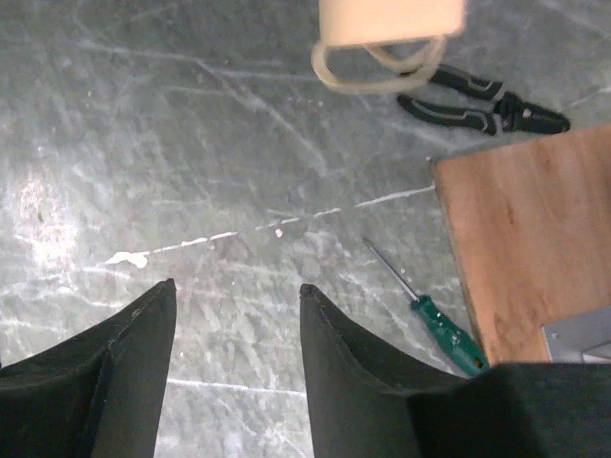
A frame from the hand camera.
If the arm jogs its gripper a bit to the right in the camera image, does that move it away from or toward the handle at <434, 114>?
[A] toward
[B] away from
[A] toward
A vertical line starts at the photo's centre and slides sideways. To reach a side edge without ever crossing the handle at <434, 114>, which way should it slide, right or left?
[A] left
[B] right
[A] left
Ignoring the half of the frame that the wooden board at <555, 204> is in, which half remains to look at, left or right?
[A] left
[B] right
[A] left
